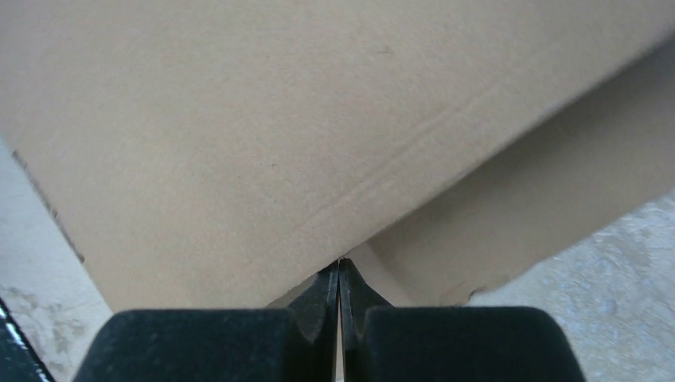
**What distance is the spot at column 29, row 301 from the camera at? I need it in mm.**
Approx. 256 millimetres.

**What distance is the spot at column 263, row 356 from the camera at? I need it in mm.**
Approx. 32 millimetres.

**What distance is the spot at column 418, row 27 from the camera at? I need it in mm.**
Approx. 131 millimetres.

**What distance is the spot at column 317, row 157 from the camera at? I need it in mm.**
Approx. 134 millimetres.

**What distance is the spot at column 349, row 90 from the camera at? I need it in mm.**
Approx. 134 millimetres.

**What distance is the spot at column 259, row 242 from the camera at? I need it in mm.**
Approx. 136 millimetres.

